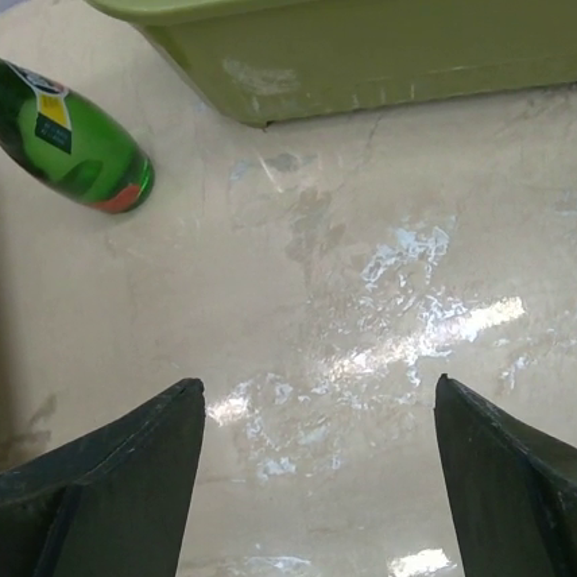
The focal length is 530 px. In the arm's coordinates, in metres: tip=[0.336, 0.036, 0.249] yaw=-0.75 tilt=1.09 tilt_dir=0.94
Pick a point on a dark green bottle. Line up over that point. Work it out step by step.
Dark green bottle: at (55, 130)
Where the gripper would land: (394, 415)
Offset right in the picture ~ -0.194 m
Offset up in the picture ~ 0.172 m
Picture right, in the arm's axes = (cos(yaw), sin(yaw)) = (cos(-0.75), sin(-0.75)) = (0.732, -0.682)
Picture up, in the arm's axes = (-sin(yaw), cos(yaw)) = (0.682, 0.732)
Move = offset right * picture right + offset up * picture up = -0.194 * (0.732, -0.682) + 0.172 * (0.682, 0.732) = (-0.025, 0.258) m
New position = tip + move = (0.336, 0.036) + (-0.025, 0.258) = (0.311, 0.294) m
Distance to move = sqrt((-0.025)**2 + 0.258**2) = 0.259 m
Already lined up (within 0.02 m)? 0.259 >= 0.02, so no
